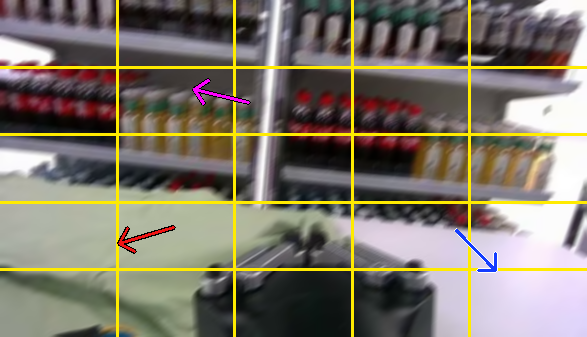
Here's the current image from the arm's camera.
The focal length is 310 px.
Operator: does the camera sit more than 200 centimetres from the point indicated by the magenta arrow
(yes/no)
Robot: No.
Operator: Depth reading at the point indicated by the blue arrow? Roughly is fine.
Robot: 35 centimetres.
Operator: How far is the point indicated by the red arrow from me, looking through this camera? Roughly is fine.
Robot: 33 centimetres.
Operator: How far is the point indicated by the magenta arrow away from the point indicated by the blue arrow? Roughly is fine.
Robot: 111 centimetres.
